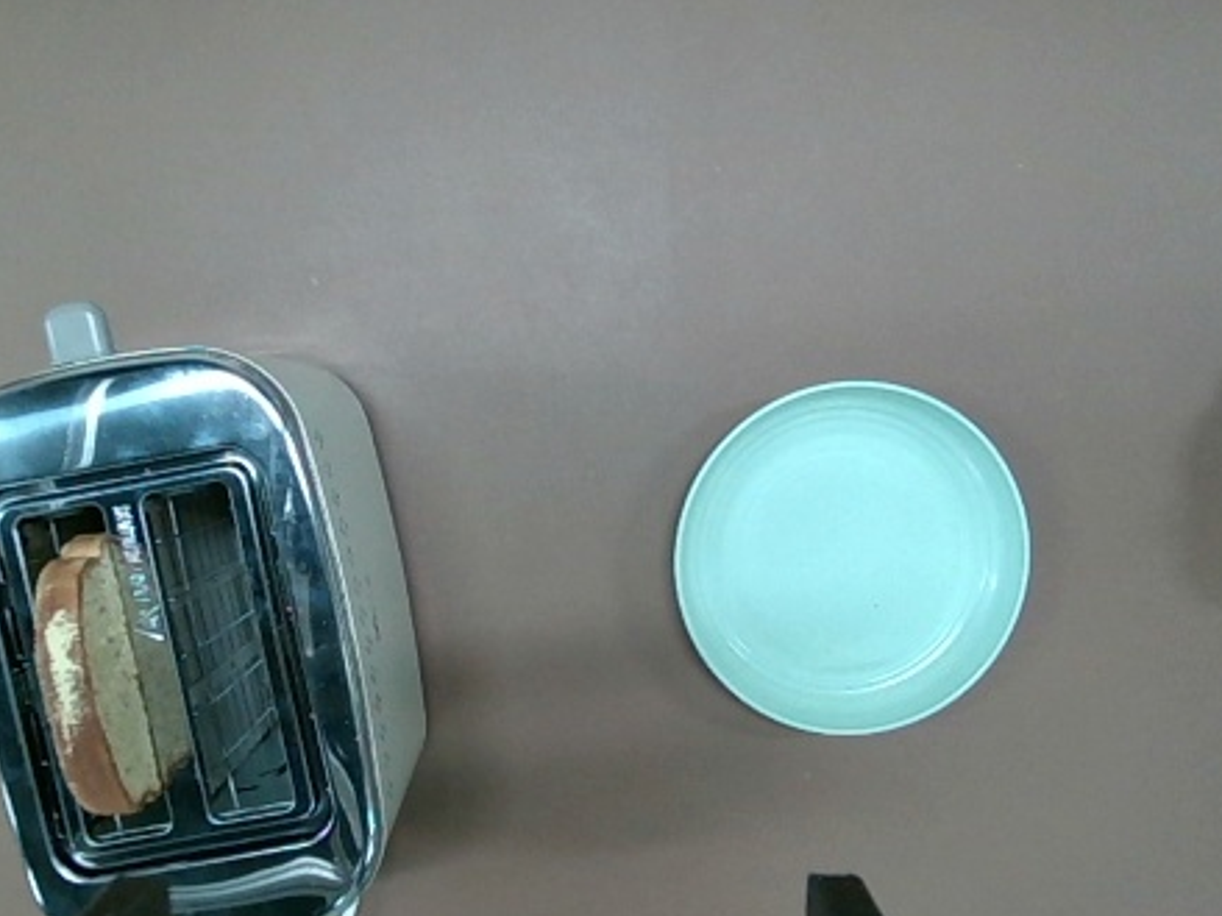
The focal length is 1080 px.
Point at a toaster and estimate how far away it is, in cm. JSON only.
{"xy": [226, 466], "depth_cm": 42.8}
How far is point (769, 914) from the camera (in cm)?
63.7
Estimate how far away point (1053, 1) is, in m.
0.591
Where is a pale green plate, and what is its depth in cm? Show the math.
Position in the image: (850, 541)
Opposite edges: (675, 558), (1028, 558)
Span in pixels = 1028 - 675 = 353 px
Physical span: about 19.8 cm
Depth = focal length * physical span / span in pixels = 1080 * 19.8 / 353 = 60.6 cm
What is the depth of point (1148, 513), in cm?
61.8
